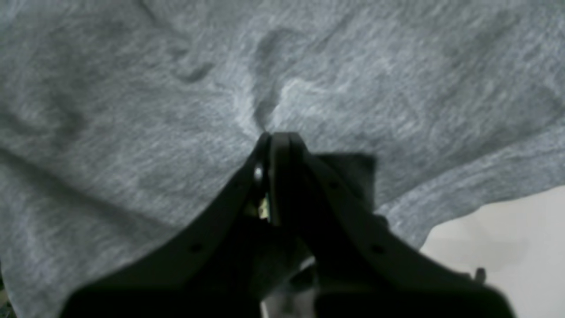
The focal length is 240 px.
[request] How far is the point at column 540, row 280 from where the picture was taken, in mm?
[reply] Approximately 118 millimeters.
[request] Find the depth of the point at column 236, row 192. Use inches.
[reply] Estimated at 3 inches.
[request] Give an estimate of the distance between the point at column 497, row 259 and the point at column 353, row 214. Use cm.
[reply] Approximately 10 centimeters.
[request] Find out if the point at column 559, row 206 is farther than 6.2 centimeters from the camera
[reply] yes
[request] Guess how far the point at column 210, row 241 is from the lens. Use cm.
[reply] It's 6 centimeters away.
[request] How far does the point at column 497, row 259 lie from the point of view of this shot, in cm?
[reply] I'd estimate 12 centimeters.
